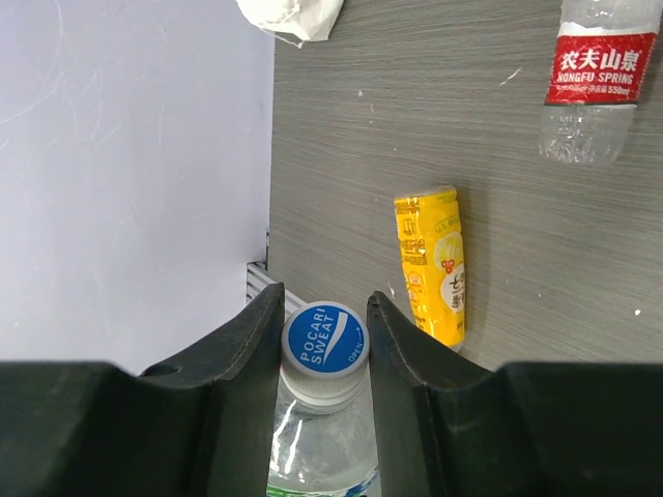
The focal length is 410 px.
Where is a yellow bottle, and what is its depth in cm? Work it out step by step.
Position in the image: (435, 264)
Opposite edges: (404, 274), (464, 268)
Apparent span = √((464 − 404)² + (274 − 268)²) = 60 px
True span ≈ 6.5 cm
Distance = focal length × true span ÷ apparent span = 410 × 6.5 ÷ 60 = 44.4 cm
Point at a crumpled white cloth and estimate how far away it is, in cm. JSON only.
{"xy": [291, 16], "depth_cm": 50.8}
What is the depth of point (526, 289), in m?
0.408
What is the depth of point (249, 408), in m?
0.086
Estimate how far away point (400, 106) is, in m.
0.494
